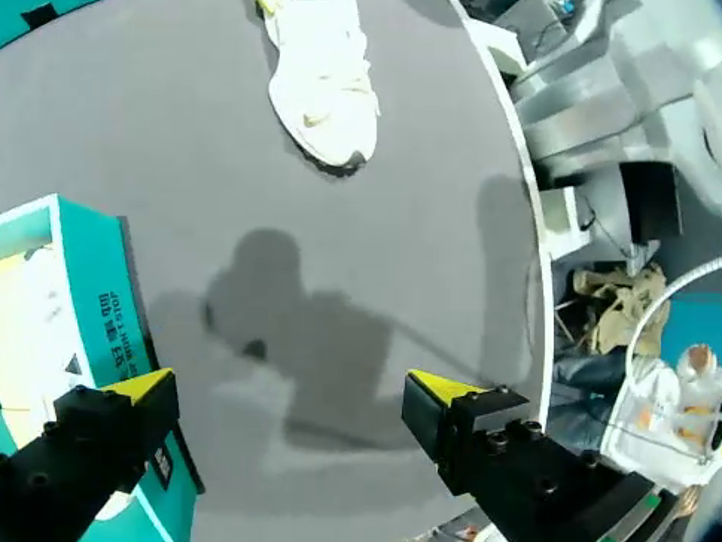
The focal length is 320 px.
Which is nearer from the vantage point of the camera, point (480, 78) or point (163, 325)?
point (163, 325)

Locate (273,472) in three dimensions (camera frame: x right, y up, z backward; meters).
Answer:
(-0.103, -0.267, -0.341)

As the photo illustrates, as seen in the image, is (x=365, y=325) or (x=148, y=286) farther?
(x=365, y=325)

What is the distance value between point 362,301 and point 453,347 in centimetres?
16.1

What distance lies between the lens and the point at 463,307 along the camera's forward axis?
0.437 m

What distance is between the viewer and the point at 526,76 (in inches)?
28.11

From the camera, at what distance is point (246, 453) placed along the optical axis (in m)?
0.328

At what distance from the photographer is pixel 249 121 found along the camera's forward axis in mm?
323

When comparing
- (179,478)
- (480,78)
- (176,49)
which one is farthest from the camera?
(480,78)

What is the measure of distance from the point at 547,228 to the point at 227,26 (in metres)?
0.941

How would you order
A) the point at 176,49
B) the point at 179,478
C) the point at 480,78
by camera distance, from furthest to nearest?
the point at 480,78 → the point at 176,49 → the point at 179,478

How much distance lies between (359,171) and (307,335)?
0.675ft

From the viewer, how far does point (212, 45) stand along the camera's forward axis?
0.983ft

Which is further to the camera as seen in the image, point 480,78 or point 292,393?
point 480,78

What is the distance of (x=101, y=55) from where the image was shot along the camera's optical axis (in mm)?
238

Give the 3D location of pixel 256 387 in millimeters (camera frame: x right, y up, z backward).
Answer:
(-116, -137, -333)

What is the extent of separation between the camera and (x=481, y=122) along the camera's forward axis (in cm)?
45.7

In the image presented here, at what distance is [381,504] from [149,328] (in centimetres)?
43.1

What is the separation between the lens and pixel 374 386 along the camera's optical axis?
38.7 centimetres

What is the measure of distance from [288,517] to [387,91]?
628 millimetres

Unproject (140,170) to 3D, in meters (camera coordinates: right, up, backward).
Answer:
(-0.243, 0.114, -0.277)

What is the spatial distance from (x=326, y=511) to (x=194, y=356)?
31.0 cm

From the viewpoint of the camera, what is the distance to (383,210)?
38.7 cm
